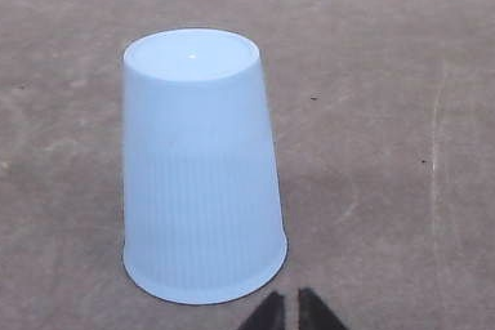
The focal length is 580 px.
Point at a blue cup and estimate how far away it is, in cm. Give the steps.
Pixel: (204, 217)
Edges: (205, 29), (205, 303)
Apparent size = 303 - 29 = 274 px
Actual size ~ 12.6 cm
Depth = focal length * actual size / apparent size = 580 * 12.6 / 274 = 26.7 cm
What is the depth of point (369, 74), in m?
0.494
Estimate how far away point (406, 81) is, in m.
0.483
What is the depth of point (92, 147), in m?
0.383
